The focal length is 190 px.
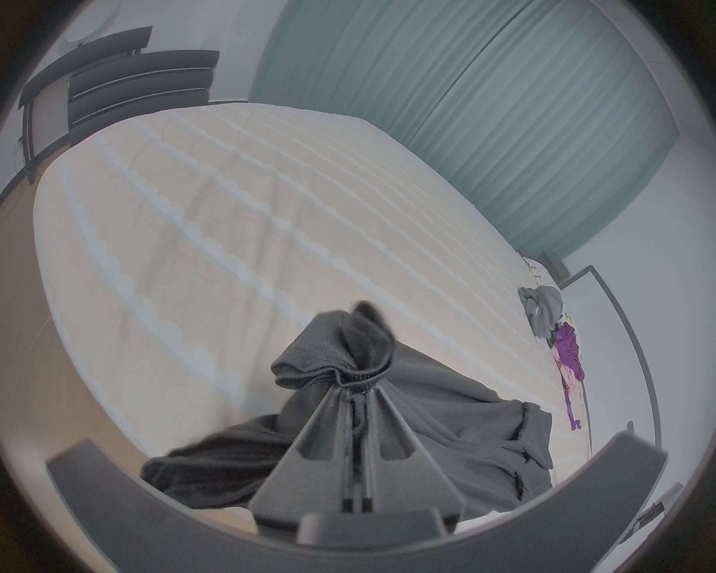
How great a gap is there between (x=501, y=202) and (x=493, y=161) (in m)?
0.33

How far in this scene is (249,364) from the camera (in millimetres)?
120

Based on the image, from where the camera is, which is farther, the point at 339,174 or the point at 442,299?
the point at 339,174

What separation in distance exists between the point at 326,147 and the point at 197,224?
36.3 cm

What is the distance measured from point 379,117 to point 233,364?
1.70m

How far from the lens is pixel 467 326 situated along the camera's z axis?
0.908 ft

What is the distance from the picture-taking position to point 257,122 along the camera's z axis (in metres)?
0.32

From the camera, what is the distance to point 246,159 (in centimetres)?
23.0

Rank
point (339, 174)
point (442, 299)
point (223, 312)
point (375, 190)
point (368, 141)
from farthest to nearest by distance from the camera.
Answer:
point (368, 141) > point (375, 190) > point (339, 174) > point (442, 299) > point (223, 312)

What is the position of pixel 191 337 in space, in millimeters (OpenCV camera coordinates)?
(-116, 36, 108)

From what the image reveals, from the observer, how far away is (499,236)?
3.433 feet

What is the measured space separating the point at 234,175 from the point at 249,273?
0.15 m

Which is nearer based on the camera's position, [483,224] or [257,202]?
[257,202]

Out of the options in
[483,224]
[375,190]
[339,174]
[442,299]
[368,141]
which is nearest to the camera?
[442,299]

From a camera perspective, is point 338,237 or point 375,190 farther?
point 375,190

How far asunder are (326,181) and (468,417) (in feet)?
1.28

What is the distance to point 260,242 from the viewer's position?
0.577 ft

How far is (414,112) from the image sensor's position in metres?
1.06

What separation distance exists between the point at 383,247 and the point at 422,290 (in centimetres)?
8.2

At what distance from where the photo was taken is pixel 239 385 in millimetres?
110

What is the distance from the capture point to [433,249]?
13.92 inches

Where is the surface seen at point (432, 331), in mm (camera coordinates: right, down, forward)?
(95, 56, 232)

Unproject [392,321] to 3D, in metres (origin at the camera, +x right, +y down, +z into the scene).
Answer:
(0.039, 0.039, 0.208)
